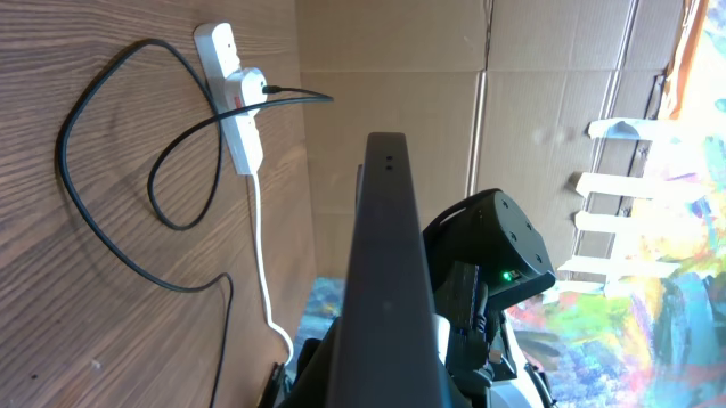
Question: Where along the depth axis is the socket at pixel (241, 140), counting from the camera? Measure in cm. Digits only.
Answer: 51.3

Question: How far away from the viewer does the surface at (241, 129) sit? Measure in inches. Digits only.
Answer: 20.0

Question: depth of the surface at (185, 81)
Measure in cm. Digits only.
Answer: 41.6

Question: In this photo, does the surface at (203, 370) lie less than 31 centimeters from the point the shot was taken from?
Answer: no

